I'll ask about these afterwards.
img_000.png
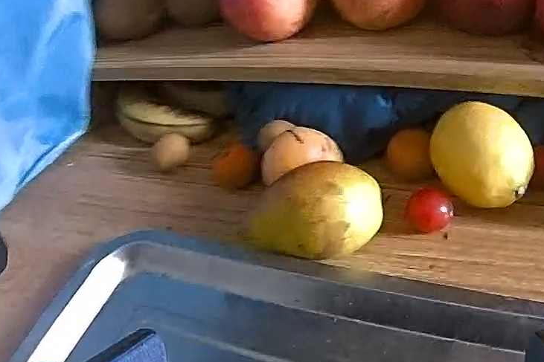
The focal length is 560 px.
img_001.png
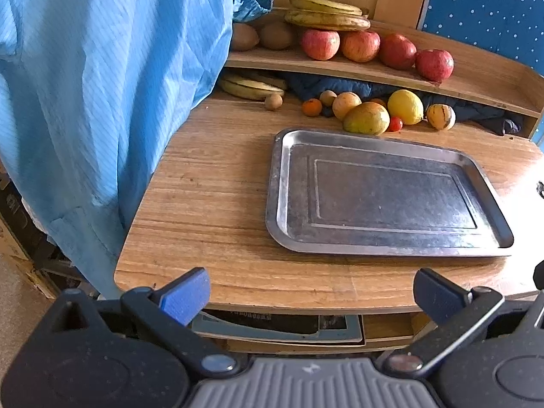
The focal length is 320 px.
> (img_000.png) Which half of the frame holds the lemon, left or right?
right
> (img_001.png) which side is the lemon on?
right
